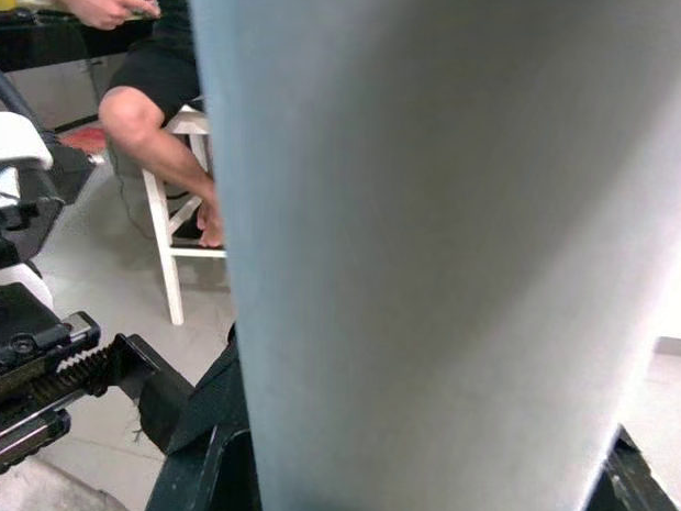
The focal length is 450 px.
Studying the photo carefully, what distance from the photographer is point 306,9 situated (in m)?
0.038

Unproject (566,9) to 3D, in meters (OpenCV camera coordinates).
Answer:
(0.019, -0.020, 0.036)

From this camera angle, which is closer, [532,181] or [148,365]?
[532,181]

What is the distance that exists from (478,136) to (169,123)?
1128 mm

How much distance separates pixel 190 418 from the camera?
0.225ft

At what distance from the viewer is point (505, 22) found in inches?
1.44

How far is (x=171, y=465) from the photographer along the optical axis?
63mm

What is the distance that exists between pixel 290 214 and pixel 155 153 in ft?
3.517

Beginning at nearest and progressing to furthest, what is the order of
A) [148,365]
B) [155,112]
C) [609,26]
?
[609,26], [148,365], [155,112]

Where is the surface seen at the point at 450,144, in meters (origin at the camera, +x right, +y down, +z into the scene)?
(0.010, -0.010, 0.040)

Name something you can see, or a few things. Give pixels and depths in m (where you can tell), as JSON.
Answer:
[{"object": "leg", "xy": [424, 254], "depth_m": 0.044}, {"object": "white stool", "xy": [165, 208]}]

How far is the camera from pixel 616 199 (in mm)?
42

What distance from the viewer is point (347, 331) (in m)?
0.049

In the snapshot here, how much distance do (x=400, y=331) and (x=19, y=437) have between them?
0.447 ft

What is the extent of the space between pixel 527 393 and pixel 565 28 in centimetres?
3.8

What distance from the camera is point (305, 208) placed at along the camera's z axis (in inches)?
1.76

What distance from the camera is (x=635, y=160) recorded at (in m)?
0.041

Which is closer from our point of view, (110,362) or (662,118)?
(662,118)
